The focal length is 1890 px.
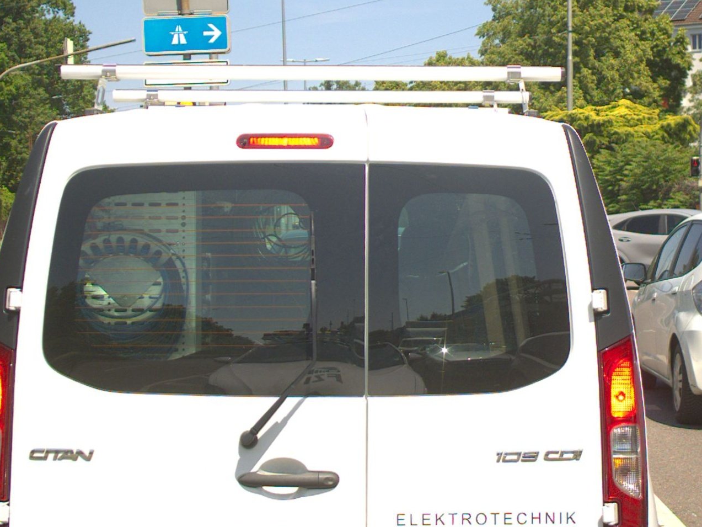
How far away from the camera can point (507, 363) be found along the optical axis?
4741 millimetres

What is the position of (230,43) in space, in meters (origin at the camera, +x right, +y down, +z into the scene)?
(-1.67, -3.03, 26.22)

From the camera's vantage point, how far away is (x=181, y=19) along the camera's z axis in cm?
2624

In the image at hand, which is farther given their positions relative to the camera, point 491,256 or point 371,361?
point 491,256

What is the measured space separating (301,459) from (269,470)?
0.09 metres

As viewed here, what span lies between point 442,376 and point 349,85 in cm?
76

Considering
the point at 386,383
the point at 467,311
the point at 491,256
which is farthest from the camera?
the point at 467,311

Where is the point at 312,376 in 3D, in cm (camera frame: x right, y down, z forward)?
(-9, 26, 439)

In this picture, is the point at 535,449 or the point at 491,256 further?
the point at 491,256

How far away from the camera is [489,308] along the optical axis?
490 cm

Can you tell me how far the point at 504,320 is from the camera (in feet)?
15.4

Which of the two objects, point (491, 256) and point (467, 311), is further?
point (467, 311)

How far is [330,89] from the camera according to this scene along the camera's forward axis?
462 cm

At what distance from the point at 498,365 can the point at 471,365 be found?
0.34ft

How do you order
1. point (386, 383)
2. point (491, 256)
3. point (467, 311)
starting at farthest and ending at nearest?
point (467, 311) > point (491, 256) > point (386, 383)

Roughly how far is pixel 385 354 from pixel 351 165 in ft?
1.48

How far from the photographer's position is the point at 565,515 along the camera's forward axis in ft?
14.5

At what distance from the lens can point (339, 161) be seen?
4.46 meters

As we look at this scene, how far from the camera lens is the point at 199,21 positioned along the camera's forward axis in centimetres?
2623

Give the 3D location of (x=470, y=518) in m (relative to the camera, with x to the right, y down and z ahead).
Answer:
(0.28, 0.59, 4.43)

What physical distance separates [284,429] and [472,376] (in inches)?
21.9

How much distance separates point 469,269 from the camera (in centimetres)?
523

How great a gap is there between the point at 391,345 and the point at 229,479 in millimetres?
487
